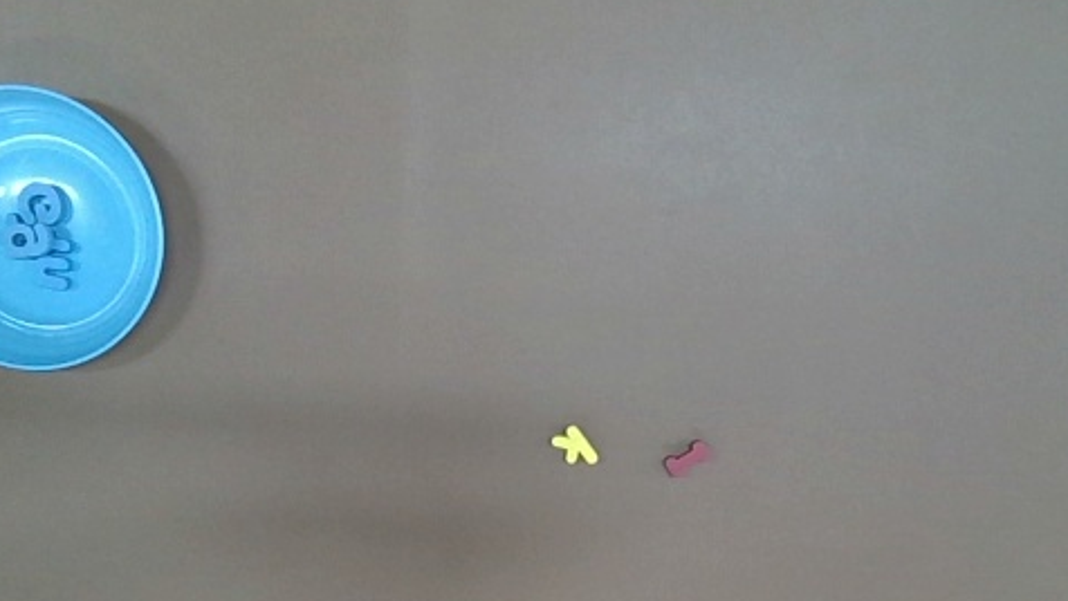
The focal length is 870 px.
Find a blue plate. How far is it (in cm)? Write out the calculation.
Position in the image: (23, 209)
Opposite edges: (23, 86), (23, 368)
Size in the image = 368 - 86 = 282 px
Actual size: about 19.9 cm
Depth = focal length * actual size / size in the image = 870 * 19.9 / 282 = 61.4 cm
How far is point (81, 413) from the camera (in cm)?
66.0
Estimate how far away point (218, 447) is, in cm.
66.4
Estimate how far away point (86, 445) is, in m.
0.664
